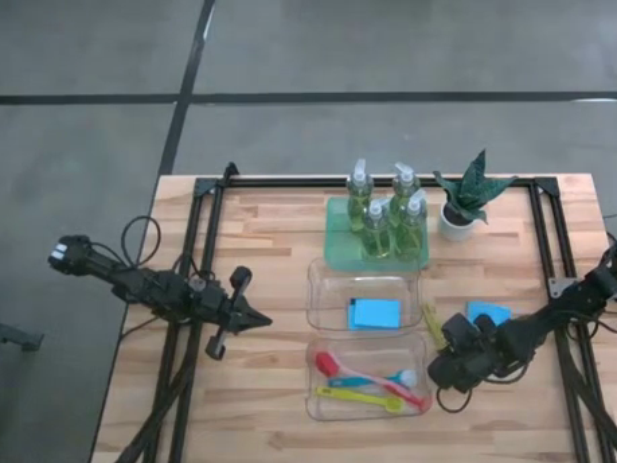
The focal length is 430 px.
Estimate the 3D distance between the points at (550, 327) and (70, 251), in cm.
92.6
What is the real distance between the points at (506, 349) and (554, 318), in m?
0.10
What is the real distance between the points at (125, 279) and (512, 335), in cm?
75.5
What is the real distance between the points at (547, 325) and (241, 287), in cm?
59.0
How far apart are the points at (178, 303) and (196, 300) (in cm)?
4.8
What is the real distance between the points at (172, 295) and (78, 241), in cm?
27.8
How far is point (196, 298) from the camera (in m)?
0.85
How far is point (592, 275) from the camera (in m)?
0.67
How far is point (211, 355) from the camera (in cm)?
79.8
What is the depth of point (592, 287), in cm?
66.8
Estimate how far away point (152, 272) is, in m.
0.87
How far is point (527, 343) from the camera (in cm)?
73.7
